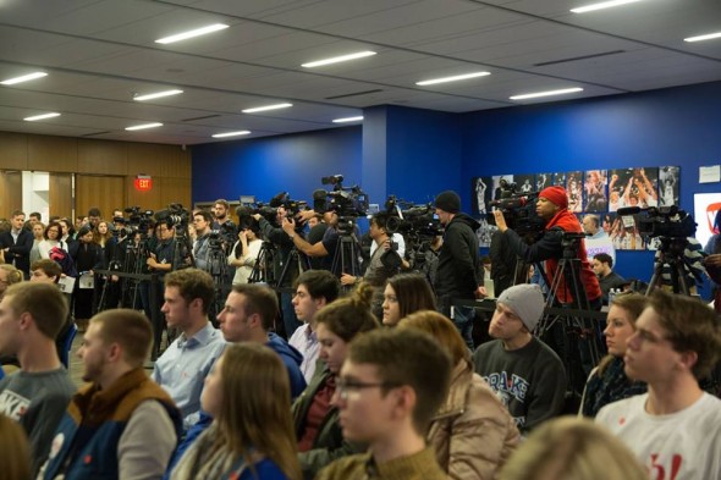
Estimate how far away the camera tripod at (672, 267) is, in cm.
477.0
